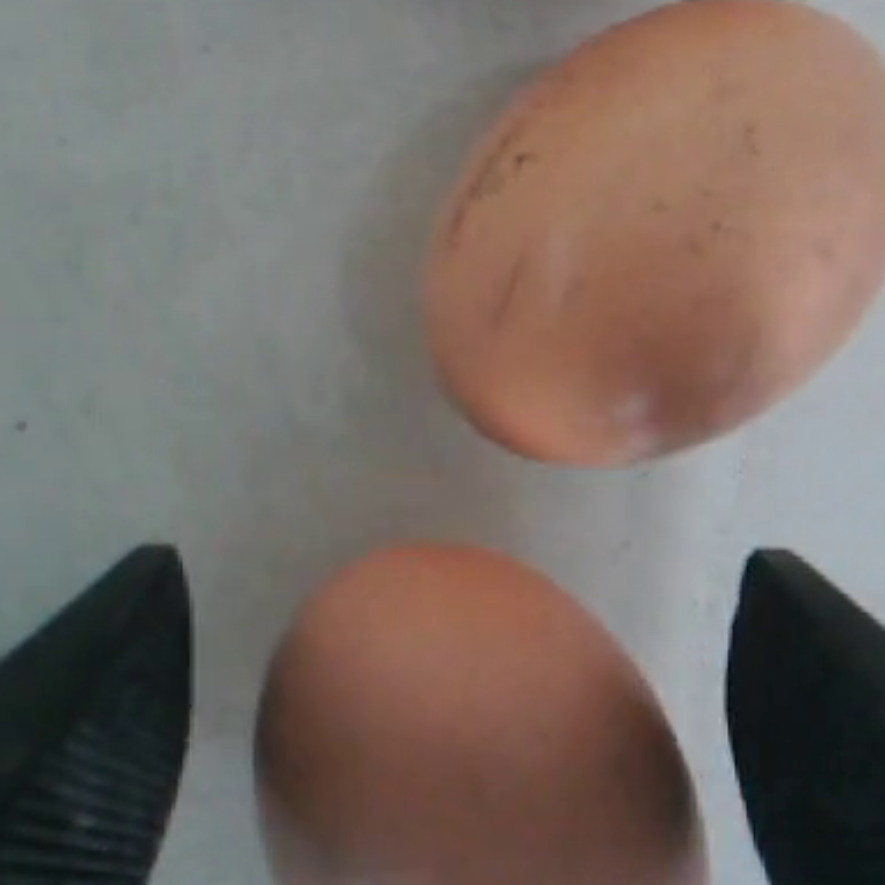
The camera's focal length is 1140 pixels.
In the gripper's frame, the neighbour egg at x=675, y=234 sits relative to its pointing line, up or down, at 4.3 centimetres up.
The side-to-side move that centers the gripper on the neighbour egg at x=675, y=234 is 1.9 centimetres to the right.
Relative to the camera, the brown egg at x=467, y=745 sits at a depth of 10.1 centimetres.
